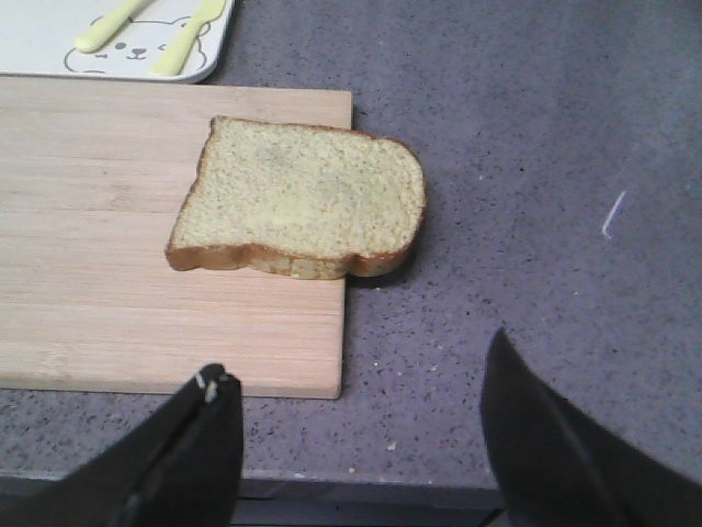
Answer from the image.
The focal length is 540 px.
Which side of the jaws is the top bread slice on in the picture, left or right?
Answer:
left
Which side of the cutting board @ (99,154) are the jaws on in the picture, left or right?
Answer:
right
